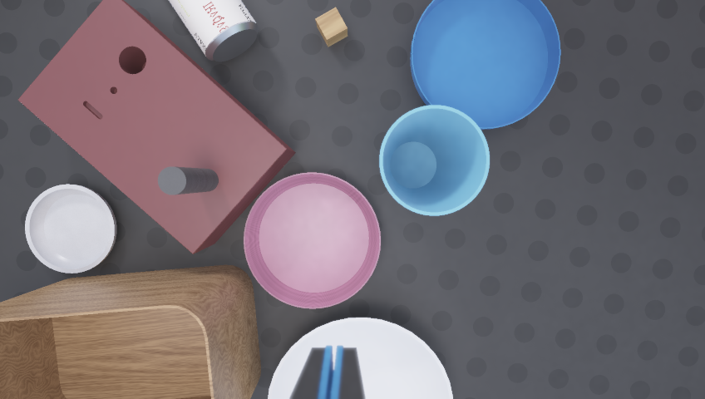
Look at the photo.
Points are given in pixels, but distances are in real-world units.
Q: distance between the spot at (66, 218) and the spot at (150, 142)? 0.139 meters.
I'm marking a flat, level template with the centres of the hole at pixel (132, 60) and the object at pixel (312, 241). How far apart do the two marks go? 0.209 meters.
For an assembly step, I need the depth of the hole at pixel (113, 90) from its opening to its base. 0.006 meters.
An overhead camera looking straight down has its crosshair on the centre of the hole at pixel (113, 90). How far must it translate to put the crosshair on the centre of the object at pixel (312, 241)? 0.204 meters.
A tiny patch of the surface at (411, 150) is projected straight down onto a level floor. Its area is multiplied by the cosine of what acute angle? 0°.
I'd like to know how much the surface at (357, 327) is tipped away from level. 47°.
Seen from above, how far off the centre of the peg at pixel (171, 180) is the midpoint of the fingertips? 0.125 meters.
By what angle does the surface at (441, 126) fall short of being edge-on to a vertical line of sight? 8°.
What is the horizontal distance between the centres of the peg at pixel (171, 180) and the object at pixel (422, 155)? 0.178 meters.
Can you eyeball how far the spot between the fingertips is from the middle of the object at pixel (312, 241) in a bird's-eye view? 0.034 meters.
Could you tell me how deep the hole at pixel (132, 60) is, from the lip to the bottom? 0.038 meters.
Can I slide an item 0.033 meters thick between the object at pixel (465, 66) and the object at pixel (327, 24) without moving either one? Yes.
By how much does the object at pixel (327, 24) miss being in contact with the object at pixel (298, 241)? 0.119 meters.
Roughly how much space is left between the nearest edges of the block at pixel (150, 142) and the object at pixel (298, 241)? 0.005 meters.
